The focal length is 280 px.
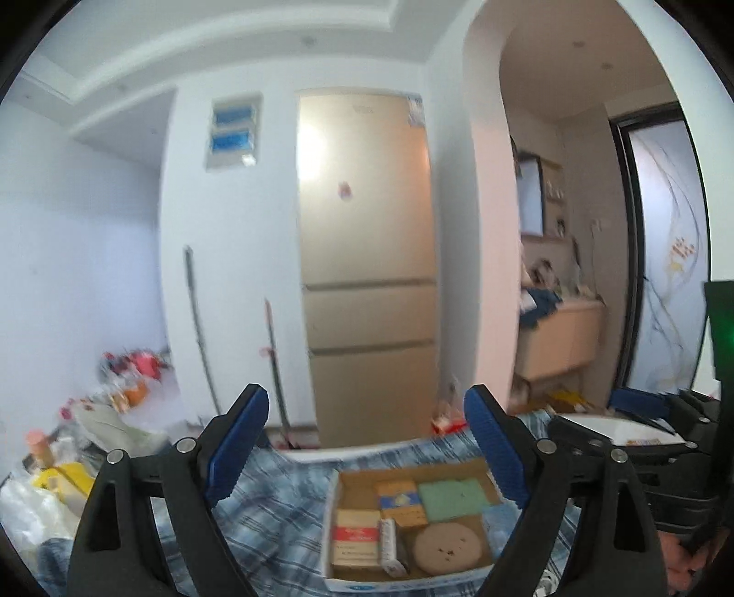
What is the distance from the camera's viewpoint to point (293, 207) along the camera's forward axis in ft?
4.72

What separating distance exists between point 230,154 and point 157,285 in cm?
231.6

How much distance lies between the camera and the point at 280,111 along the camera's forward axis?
4.306 feet

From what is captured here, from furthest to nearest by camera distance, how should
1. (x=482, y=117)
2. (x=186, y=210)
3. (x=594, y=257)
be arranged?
(x=594, y=257)
(x=186, y=210)
(x=482, y=117)

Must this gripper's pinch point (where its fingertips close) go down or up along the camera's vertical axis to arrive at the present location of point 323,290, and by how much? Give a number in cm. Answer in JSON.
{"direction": "up", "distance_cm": 10.8}

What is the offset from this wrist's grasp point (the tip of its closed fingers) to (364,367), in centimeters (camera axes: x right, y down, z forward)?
(-0.8, 19.5, 97.6)

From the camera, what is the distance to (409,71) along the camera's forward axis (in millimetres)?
1374

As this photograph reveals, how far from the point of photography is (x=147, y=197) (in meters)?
2.41

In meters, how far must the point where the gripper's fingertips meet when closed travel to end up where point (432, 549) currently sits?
0.27

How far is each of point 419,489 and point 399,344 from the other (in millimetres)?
786

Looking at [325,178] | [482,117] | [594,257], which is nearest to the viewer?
[325,178]

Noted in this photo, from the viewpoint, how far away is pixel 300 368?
1600mm

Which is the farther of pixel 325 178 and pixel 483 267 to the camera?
pixel 483 267

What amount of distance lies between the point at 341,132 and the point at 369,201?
30.7 cm

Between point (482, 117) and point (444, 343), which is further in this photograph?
point (444, 343)

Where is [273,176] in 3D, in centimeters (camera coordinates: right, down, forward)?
(-52.0, -74.2, 138.8)

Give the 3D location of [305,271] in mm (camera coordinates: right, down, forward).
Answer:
(-227, -142, 1015)

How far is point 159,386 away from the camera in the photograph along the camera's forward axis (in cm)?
212.7

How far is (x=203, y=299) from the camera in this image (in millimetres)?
1442

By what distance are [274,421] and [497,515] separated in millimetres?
1640

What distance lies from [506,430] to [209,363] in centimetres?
176.9

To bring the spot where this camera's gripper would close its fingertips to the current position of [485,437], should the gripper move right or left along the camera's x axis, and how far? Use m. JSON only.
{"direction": "right", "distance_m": 0.046}

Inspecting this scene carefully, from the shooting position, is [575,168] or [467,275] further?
[575,168]

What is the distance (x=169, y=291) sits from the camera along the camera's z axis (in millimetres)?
1396

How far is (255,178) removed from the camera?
1.37m

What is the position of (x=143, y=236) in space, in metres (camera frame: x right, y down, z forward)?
(-2.602, -0.849, 2.435)

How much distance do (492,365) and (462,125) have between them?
123.0 centimetres
